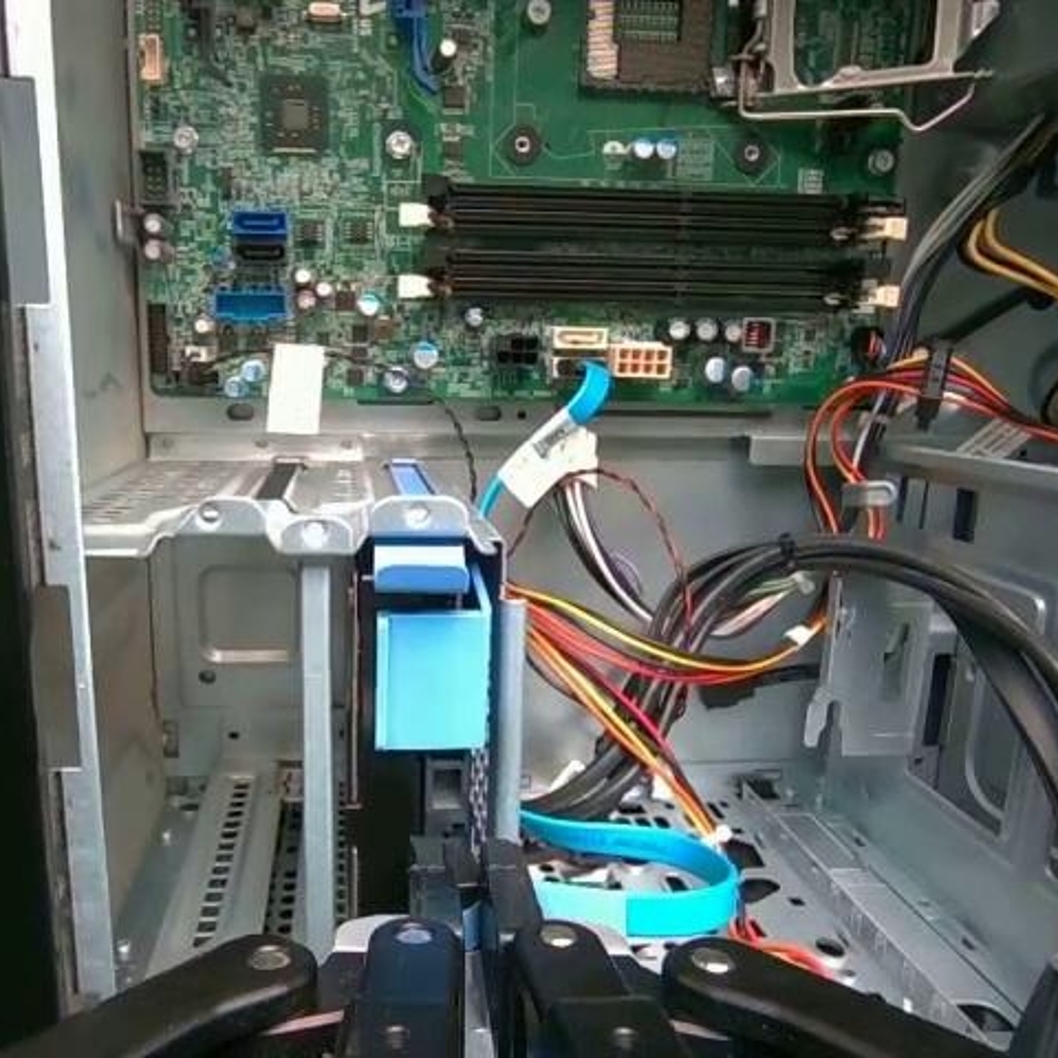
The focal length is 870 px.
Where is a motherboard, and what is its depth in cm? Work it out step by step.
Location: (466, 197)
Opposite edges: (137, 203), (895, 203)
Size in pixels = 895 - 137 = 758 px
Physical size ~ 23.6 cm
Depth = focal length * physical size / size in pixels = 870 * 23.6 / 758 = 27.1 cm
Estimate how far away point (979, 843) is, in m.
0.25
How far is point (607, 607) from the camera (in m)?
0.30
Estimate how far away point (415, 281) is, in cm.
27.2
